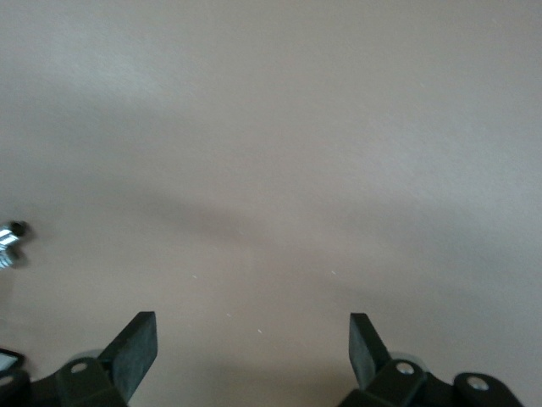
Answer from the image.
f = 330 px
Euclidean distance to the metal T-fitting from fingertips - 0.271 m
